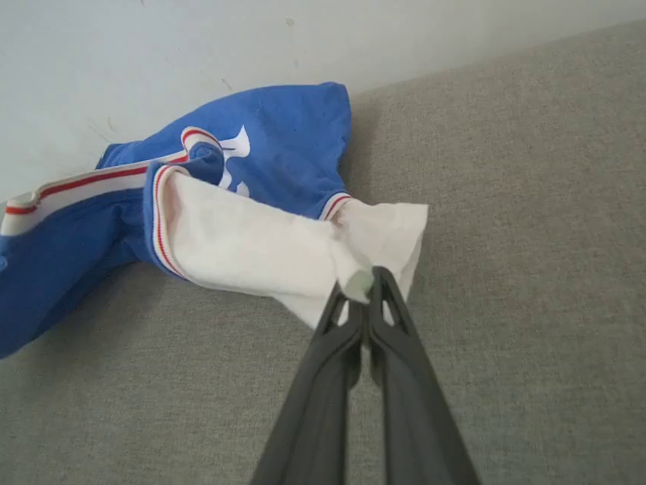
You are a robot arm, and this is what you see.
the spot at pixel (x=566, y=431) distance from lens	5.8 in
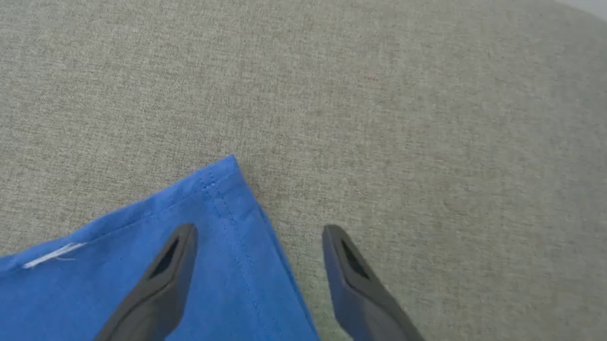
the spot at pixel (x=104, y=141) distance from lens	5.8 in
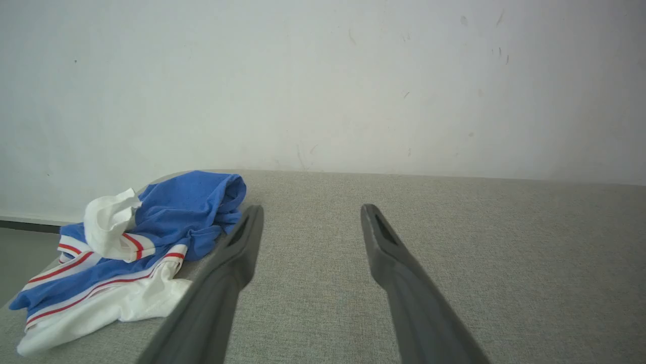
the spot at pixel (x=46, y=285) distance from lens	9.6 in
